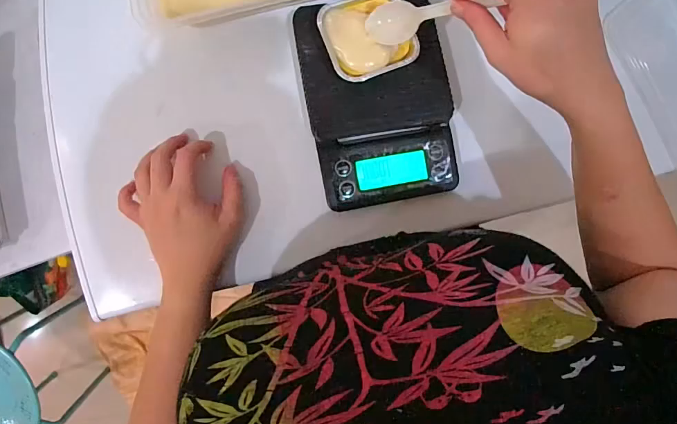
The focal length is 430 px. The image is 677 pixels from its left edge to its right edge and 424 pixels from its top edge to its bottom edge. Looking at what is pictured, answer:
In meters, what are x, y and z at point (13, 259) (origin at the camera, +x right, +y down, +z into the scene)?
(-0.460, 0.059, 0.469)

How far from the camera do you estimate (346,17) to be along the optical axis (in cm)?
33.3

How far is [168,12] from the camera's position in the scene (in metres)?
0.313

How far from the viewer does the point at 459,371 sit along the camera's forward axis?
19.6 cm

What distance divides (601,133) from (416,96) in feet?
0.621

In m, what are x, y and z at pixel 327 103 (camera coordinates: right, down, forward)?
(-0.010, -0.098, 0.377)

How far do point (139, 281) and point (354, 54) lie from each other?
0.304 m

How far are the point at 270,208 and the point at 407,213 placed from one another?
0.130 meters

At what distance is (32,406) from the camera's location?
2.562ft

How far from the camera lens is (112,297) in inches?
15.66

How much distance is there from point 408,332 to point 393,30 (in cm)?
22.6

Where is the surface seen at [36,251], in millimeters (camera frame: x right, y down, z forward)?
(-414, 48, 475)

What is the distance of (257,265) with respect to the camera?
0.402m

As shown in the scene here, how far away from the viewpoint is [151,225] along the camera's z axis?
0.349 meters

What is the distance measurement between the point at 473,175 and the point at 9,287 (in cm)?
109.7

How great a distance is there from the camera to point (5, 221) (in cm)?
46.9

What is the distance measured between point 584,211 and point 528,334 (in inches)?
5.59

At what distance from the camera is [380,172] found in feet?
1.284
